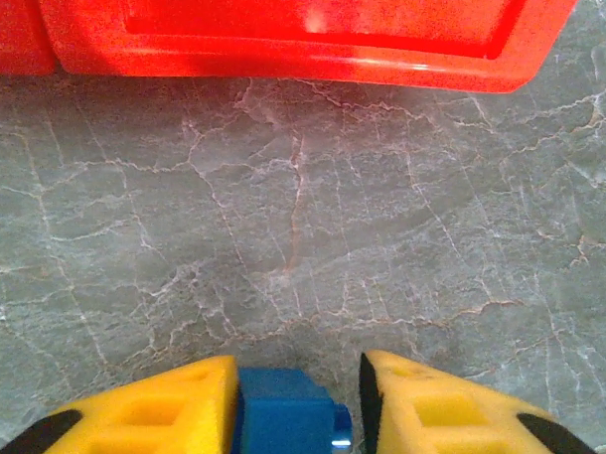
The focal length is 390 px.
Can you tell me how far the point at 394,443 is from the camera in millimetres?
61

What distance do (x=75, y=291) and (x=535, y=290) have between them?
146mm

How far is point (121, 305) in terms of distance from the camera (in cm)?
10.4

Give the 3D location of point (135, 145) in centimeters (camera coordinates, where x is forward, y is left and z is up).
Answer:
(11.0, 4.8, 2.3)

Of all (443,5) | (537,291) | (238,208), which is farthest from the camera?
(537,291)

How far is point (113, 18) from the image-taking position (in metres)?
0.075

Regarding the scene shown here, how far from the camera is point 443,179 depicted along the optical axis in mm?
134

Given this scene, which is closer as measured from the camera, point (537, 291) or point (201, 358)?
point (201, 358)

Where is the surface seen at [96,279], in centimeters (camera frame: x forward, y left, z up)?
(10.3, 5.6, -1.4)

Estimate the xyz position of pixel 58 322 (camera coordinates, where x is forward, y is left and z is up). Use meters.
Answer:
(0.099, 0.064, -0.025)

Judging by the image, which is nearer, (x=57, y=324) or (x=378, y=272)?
(x=57, y=324)

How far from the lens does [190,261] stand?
4.32 inches

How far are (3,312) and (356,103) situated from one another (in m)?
0.118

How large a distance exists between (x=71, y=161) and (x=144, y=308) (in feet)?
0.149

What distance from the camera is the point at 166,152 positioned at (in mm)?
112

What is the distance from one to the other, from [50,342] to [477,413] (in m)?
0.100

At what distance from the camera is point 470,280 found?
0.131 meters

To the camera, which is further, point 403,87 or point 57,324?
point 403,87

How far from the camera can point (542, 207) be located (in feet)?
0.467

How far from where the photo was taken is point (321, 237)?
12.0cm

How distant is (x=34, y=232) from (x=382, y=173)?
103 mm

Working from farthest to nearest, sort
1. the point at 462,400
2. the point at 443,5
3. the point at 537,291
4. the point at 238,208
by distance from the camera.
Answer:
1. the point at 537,291
2. the point at 238,208
3. the point at 443,5
4. the point at 462,400

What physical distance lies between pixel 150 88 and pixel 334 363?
0.098 metres
